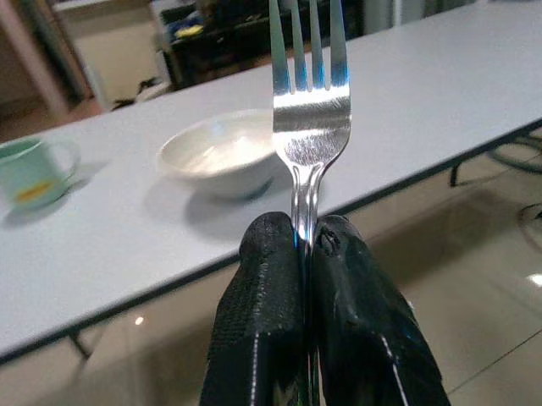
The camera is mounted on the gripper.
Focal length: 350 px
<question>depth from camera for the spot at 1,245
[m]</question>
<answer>0.404 m</answer>
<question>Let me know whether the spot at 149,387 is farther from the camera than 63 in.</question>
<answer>no</answer>
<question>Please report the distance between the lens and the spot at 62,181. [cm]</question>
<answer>48.2 cm</answer>
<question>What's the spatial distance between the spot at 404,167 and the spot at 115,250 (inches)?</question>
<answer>12.6 in</answer>
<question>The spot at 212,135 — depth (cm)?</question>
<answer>43.4 cm</answer>
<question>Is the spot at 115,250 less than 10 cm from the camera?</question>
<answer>no</answer>
